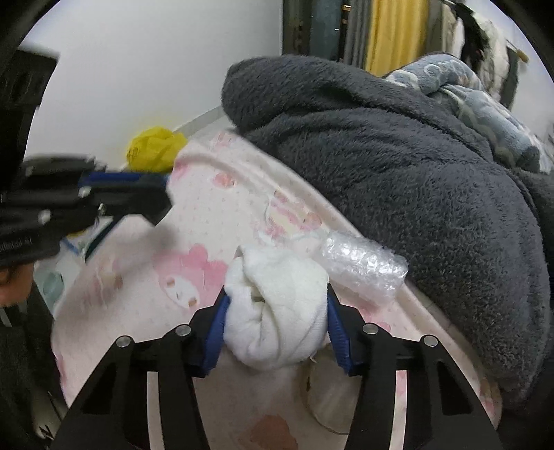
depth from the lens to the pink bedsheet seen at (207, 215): 17.5 cm
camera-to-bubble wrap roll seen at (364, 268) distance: 12.4 cm
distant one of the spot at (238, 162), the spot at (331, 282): The spot at (238, 162)
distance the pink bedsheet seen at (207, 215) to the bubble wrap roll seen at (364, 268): 13.0 cm
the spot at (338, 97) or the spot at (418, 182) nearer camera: The spot at (418, 182)
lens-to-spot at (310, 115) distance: 18.4 cm
